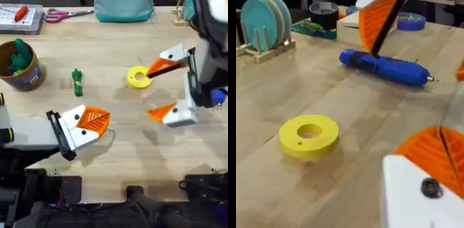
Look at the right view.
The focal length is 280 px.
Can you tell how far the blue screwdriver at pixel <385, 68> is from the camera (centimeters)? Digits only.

58.1

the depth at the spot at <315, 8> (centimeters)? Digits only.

83.9

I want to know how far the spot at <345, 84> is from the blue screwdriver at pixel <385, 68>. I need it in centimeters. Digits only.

8.8

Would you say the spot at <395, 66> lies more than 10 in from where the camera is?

Yes.

